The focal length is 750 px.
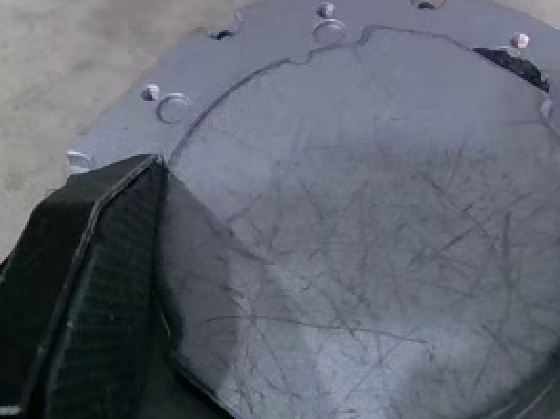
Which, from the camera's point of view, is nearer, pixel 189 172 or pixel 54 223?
pixel 54 223

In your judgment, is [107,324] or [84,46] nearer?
[107,324]

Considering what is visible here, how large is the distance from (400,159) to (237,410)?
1.51 inches

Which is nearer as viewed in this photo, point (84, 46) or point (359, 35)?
point (359, 35)

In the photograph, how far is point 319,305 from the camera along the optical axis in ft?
0.306

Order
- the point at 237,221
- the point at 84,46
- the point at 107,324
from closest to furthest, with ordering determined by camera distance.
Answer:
the point at 107,324
the point at 237,221
the point at 84,46

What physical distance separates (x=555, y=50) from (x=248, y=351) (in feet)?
0.216

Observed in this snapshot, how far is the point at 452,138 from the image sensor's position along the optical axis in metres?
0.103

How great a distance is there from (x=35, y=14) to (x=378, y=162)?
0.102m

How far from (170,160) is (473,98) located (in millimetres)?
44

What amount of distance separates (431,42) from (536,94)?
0.017 metres

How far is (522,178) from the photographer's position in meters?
0.100

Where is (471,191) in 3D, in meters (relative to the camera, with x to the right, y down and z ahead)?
(0.025, -0.002, 0.099)

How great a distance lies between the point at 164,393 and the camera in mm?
94

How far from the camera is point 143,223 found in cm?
9.5

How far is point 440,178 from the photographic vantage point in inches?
3.94

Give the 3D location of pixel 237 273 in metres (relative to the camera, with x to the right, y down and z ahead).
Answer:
(-0.005, 0.008, 0.096)

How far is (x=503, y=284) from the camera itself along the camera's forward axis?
0.305 ft

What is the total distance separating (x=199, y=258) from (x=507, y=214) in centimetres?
4.0

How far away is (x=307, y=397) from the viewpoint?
8.8 cm

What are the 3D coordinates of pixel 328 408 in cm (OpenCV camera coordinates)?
(0.5, 2.2, 8.7)

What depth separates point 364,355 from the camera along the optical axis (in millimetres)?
90

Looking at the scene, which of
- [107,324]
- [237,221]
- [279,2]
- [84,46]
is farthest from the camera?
[84,46]
